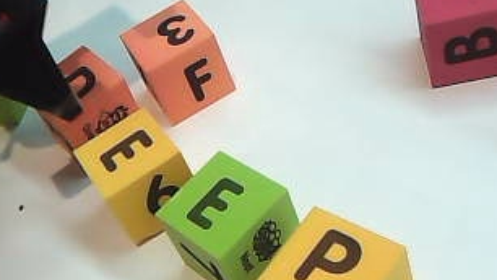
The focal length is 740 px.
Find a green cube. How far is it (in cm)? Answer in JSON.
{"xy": [228, 222], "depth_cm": 36.6}
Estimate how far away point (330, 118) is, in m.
0.459
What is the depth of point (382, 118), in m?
0.447
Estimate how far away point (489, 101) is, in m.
0.429
